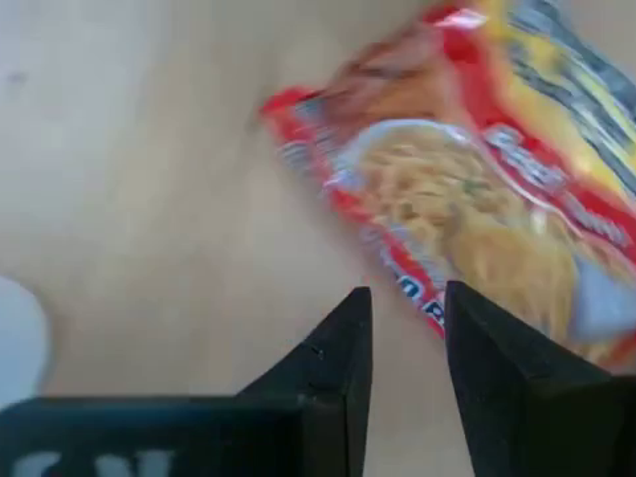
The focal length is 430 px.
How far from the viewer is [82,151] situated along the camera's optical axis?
6.10 inches

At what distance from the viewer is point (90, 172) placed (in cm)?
15.3

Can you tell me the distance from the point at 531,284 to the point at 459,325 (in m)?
0.05

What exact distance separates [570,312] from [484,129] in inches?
2.34

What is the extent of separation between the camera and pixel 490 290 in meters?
0.12

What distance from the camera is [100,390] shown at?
0.446 feet

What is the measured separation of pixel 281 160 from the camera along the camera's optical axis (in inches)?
6.02

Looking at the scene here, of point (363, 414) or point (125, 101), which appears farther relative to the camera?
point (125, 101)

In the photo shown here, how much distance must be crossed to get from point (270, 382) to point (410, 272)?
7.2cm

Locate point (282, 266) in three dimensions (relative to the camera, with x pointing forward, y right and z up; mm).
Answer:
(145, -11, -9)

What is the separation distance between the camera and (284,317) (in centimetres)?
14.1

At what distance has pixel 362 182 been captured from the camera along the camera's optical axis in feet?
0.43

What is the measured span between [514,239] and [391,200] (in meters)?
0.04

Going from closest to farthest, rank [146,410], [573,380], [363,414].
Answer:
[146,410], [573,380], [363,414]

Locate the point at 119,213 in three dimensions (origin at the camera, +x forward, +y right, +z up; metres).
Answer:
(0.150, -0.065, 0.008)

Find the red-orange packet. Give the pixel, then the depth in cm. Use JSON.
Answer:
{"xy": [517, 211], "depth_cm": 12.3}

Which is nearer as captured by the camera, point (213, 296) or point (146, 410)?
point (146, 410)

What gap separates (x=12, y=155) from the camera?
0.15 meters
